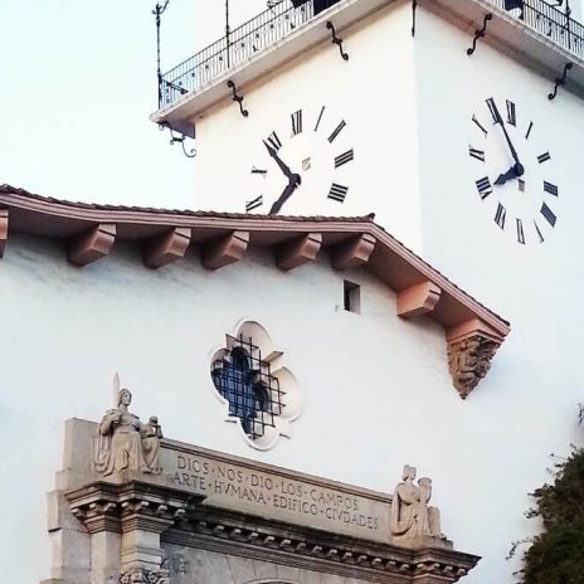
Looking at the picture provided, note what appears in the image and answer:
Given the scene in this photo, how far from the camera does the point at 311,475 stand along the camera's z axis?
2598 centimetres

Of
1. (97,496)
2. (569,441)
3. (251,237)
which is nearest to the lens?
(97,496)

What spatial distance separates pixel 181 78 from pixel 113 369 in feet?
44.1

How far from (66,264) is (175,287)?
2.12 meters

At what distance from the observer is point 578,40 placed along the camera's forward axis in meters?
35.3

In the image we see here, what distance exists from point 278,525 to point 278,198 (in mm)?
10566

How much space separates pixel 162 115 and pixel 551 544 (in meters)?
12.6

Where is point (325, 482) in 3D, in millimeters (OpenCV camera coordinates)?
(491, 2792, 25397)

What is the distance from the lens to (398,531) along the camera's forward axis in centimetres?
2623

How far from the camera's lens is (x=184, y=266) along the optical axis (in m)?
25.5

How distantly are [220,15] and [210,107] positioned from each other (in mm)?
2162

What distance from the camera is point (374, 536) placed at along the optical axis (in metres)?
25.9

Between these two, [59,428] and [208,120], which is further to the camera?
[208,120]

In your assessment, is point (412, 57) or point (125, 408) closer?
point (125, 408)

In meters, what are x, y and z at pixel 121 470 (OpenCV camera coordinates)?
(-2.17, 2.27, 21.98)

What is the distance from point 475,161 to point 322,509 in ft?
30.8

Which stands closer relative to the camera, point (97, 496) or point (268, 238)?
point (97, 496)

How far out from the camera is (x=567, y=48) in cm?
3471

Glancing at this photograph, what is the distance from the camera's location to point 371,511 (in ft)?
85.8

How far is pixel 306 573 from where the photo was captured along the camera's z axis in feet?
81.3

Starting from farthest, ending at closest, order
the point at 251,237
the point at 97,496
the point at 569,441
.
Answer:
the point at 569,441, the point at 251,237, the point at 97,496

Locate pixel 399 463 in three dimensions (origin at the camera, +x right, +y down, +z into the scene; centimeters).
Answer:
(172, 274, 2776)

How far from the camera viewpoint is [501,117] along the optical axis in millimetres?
33238
